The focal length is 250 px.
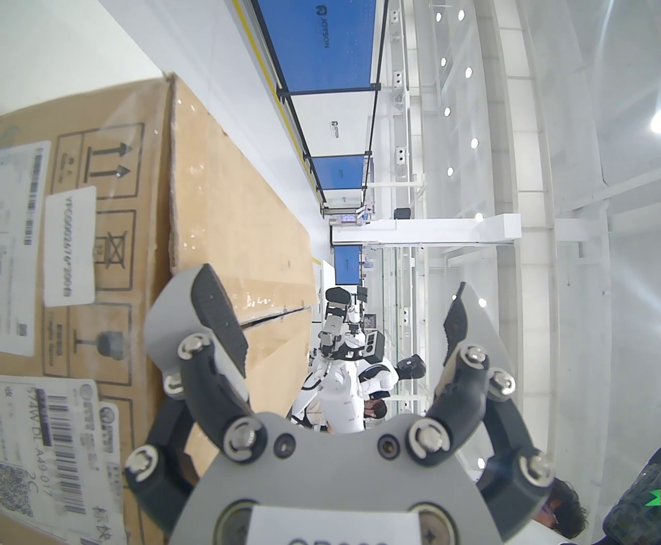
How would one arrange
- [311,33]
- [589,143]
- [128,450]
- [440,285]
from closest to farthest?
[128,450] < [311,33] < [589,143] < [440,285]

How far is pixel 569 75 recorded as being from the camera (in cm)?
318.0

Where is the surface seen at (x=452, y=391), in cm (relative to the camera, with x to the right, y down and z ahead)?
(3.4, 3.6, 7.2)

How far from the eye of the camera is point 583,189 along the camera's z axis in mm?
3294

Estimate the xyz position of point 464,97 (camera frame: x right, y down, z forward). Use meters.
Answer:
(2.665, -3.669, 4.981)

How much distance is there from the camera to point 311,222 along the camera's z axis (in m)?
4.69

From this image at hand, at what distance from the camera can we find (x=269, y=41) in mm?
2067

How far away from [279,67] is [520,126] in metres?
4.00

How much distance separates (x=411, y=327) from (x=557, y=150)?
4522mm

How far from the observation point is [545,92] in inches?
145.38

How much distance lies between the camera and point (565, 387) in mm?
3591

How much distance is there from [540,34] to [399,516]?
245.43 inches

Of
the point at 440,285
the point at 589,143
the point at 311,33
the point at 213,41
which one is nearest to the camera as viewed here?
the point at 213,41

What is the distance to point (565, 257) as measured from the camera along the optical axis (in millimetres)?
3742

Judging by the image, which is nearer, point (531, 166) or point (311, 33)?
point (311, 33)

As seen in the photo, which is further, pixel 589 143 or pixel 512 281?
pixel 512 281

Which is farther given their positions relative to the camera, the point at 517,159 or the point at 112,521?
the point at 517,159

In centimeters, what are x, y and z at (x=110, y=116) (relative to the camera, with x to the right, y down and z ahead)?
(-9.8, -6.7, 9.9)

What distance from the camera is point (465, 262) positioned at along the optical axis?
5585 mm

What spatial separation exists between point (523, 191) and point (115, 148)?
5.17 m

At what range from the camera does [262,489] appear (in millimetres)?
53

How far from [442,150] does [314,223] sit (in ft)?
11.68

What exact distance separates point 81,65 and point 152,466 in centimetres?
31.6
